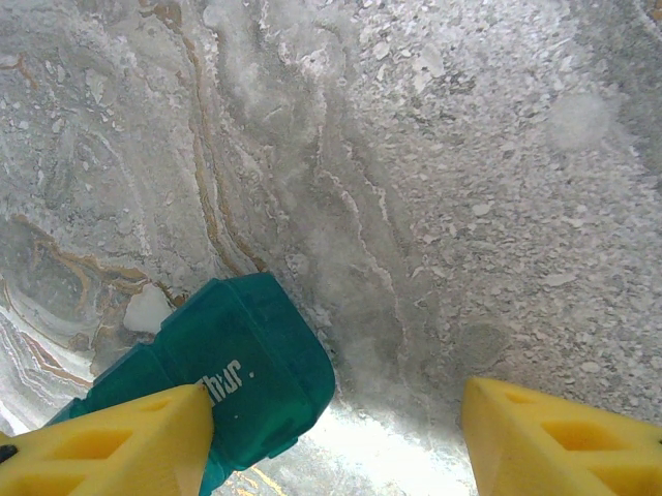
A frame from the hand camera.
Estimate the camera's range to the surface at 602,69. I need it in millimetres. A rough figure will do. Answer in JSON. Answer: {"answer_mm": 84}
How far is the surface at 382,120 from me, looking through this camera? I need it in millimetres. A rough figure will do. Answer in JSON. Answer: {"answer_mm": 100}
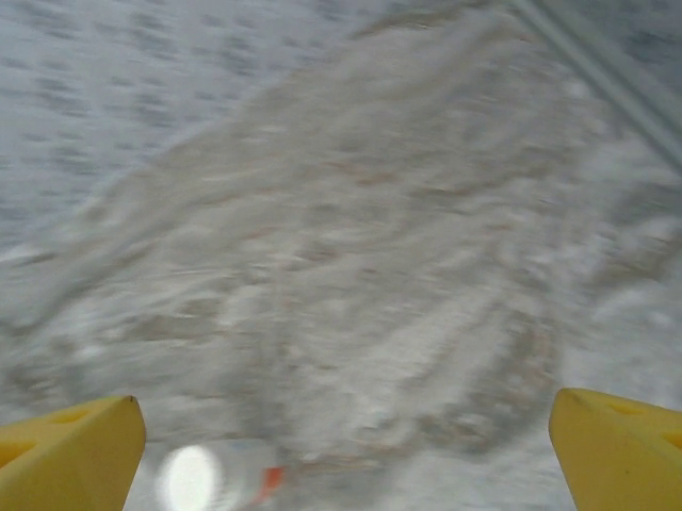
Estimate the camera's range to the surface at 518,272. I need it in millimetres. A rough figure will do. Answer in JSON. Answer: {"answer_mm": 306}
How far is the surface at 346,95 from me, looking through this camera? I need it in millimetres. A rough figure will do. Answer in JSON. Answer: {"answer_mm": 427}
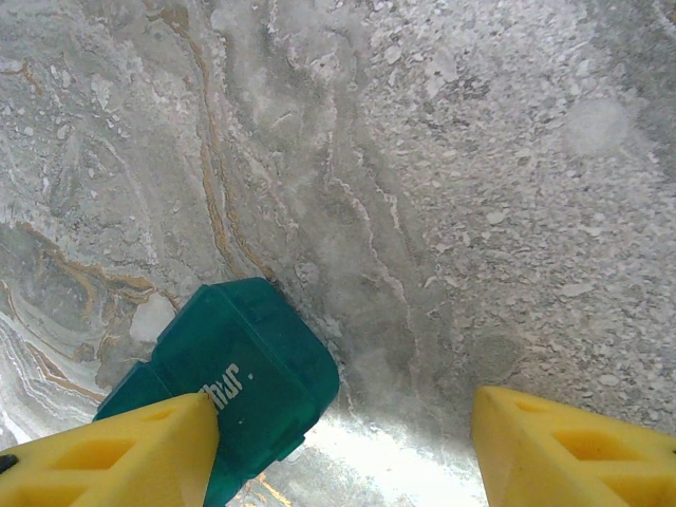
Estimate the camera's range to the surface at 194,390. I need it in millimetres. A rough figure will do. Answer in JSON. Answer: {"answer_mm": 93}
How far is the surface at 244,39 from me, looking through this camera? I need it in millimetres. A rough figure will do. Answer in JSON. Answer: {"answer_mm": 111}
